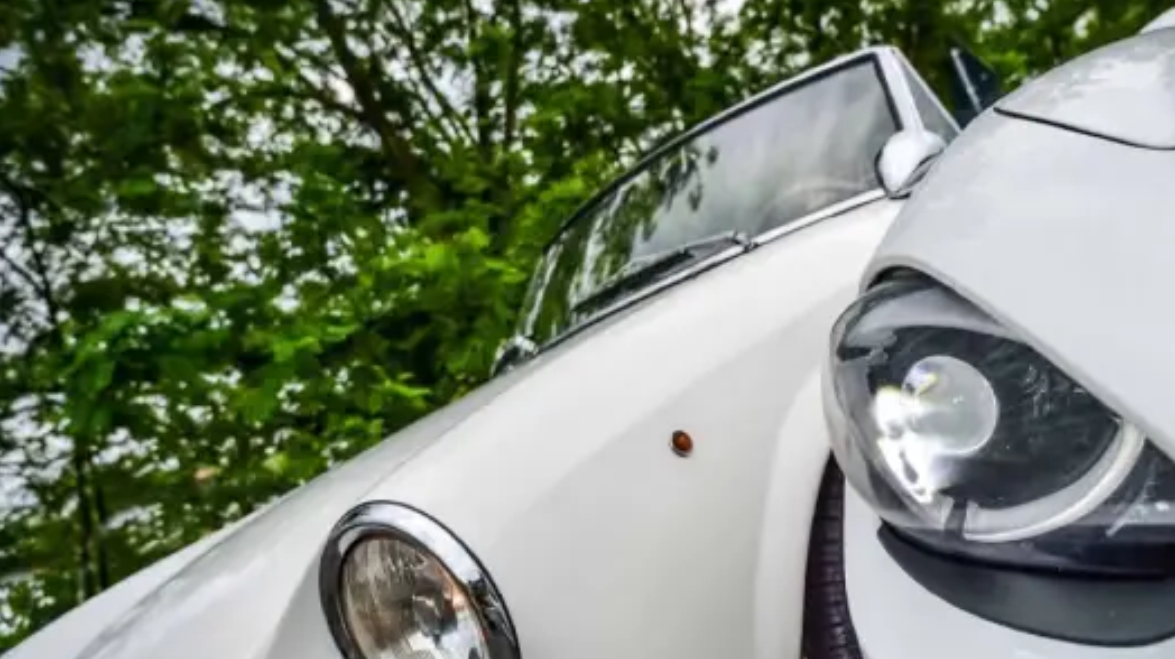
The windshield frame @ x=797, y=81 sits 9.1 ft from the camera.
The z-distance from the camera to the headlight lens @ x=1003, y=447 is 3.7 ft.
